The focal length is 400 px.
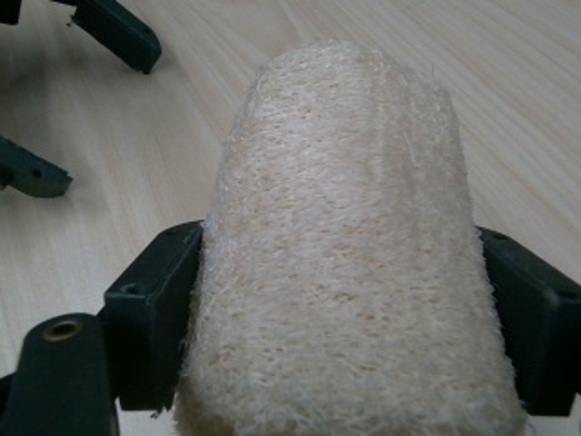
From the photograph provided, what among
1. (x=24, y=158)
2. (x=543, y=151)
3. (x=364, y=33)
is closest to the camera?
(x=24, y=158)

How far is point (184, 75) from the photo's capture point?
0.212 meters

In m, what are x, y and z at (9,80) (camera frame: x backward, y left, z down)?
(-0.218, 0.157, -0.077)

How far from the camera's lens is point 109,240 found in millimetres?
164

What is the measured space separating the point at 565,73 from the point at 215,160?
0.587ft

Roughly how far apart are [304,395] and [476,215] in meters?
0.135

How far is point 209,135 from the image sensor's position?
0.621 ft

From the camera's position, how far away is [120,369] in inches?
2.56

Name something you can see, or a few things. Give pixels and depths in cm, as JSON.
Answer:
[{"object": "loofah", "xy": [342, 246], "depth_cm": 5.6}]

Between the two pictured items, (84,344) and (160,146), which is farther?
(160,146)

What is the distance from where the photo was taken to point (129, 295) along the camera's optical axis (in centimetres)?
6.2

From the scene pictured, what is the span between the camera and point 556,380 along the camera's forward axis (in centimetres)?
6.4

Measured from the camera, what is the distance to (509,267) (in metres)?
0.072

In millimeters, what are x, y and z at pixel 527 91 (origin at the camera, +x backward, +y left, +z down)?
(-191, -116, -61)

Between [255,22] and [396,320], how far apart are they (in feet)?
0.733

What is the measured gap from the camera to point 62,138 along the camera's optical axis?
0.637 ft

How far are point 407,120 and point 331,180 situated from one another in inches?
0.78

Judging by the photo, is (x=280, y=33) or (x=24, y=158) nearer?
(x=24, y=158)
